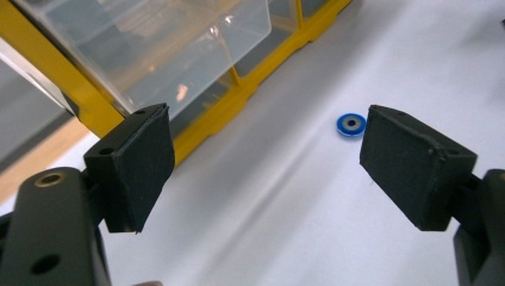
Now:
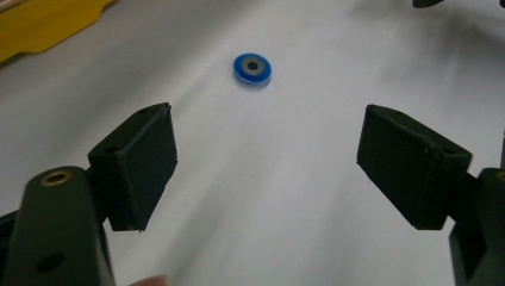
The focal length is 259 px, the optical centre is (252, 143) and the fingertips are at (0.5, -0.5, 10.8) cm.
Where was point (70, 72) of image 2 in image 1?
[232, 142]
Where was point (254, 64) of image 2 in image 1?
[352, 121]
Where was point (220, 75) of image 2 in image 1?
[327, 132]
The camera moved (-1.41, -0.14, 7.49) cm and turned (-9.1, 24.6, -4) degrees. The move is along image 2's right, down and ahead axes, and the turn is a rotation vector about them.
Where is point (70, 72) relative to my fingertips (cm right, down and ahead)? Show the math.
Match in image 1: (232, 142)
Lens distortion: small
With the camera's turn undone = (232, 142) rotated by (9.1, -24.6, 4) degrees = (109, 91)
Shift in x = 109 - 70 = 39 px
Pixels from centre = 109 - 252 = -143 px
Depth = (focal length * move right - pixels from centre * move ahead) / shift = (259 * (-1.41) - (-143) * 7.49) / 39 = (-365.19 - (-1071.07)) / 39 = 705.88 / 39 = 18.1 cm
Right of the camera = (x - centre x) * depth / focal length = (70 - 252) * 18.1 / 259 = -12.7 cm
Down from the camera = (y - centre y) * depth / focal length = (72 - 143) * 18.1 / 259 = -5.0 cm
From the fingertips = (right, down, depth) - fingertips = (-12.7, -5.0, 18.1) - (0.5, -0.5, 10.8) = (-13.2, -4.5, 7.3) cm
If I closed now, would that point be between the fingertips? no
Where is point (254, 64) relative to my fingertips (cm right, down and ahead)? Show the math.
Match in image 1: (352, 121)
Lens distortion: small
With the camera's turn undone = (352, 121) rotated by (9.1, -24.6, 4) degrees = (240, 84)
Shift in y = 84 - 64 = 20 px
Pixels from centre = 84 - 143 = -59 px
Depth = (focal length * move down - pixels from centre * move ahead) / shift = (259 * (-0.14) - (-59) * 7.49) / 20 = (-36.26 - (-441.91)) / 20 = 405.65 / 20 = 20.3 cm
Right of the camera = (x - centre x) * depth / focal length = (254 - 252) * 20.3 / 259 = 0.2 cm
Down from the camera = (y - centre y) * depth / focal length = (64 - 143) * 20.3 / 259 = -6.2 cm
From the fingertips = (right, down, depth) - fingertips = (0.2, -6.2, 20.3) - (0.5, -0.5, 10.8) = (-0.3, -5.7, 9.5) cm
If I closed now, would that point be between the fingertips? no
